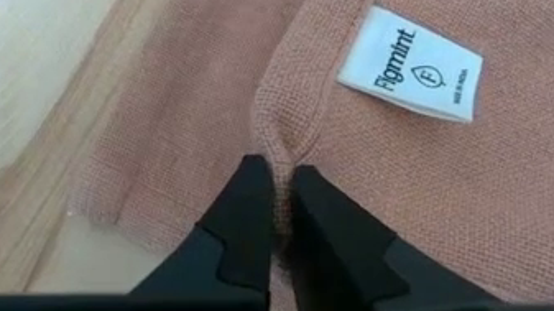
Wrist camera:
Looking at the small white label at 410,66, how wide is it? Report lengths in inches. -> 1.3 in wide.
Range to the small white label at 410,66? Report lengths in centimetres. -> 13.7 cm.
